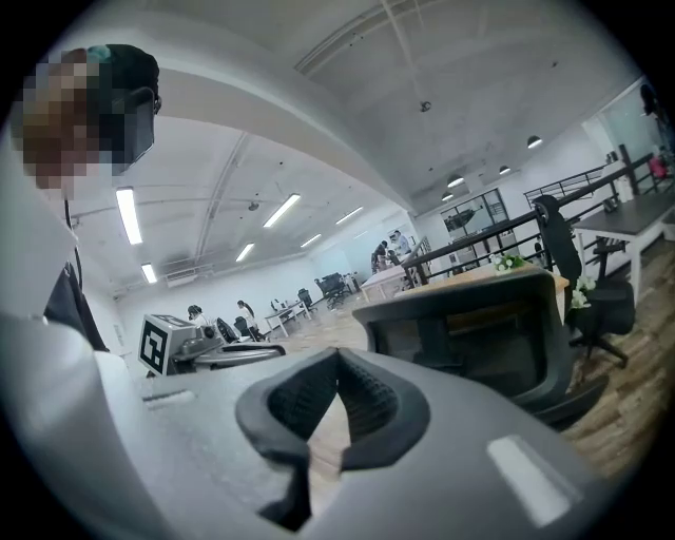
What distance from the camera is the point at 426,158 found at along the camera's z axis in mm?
4017

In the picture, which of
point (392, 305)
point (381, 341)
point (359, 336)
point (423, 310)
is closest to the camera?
point (423, 310)

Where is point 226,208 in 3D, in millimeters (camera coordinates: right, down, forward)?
(-2673, -1440, 3169)

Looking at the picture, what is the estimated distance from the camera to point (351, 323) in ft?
11.966

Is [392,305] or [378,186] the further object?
[378,186]

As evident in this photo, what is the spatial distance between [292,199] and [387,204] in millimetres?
4138

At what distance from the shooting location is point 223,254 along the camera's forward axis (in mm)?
4801

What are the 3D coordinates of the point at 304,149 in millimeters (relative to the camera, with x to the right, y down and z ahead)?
(-254, -874, 985)

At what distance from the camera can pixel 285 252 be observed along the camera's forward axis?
246.29 inches

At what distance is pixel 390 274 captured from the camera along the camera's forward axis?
3.006 meters

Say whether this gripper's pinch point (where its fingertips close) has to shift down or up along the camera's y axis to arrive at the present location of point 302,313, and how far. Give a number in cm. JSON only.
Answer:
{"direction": "down", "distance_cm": 164.3}

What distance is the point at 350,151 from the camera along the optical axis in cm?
126.1

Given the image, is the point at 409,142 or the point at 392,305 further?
the point at 409,142

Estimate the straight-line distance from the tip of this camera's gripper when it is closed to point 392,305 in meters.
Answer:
0.107

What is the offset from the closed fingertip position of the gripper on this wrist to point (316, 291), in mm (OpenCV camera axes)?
(-933, 905, 6532)

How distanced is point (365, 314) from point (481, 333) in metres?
0.153

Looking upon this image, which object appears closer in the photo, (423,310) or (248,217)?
(423,310)

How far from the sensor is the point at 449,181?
370.5cm

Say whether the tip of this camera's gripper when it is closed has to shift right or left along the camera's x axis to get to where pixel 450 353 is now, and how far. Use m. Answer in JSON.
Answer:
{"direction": "right", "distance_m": 0.129}

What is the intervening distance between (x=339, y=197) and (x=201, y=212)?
163.74 inches

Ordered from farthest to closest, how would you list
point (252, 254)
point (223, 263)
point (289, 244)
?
point (289, 244)
point (252, 254)
point (223, 263)

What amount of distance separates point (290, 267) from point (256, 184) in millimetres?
3778

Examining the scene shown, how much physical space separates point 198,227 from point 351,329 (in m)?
4.202

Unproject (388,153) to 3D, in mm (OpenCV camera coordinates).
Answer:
(1259, -2945, 3429)

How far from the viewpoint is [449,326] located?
0.146m

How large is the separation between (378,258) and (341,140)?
3486 mm

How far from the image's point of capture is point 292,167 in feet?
9.937
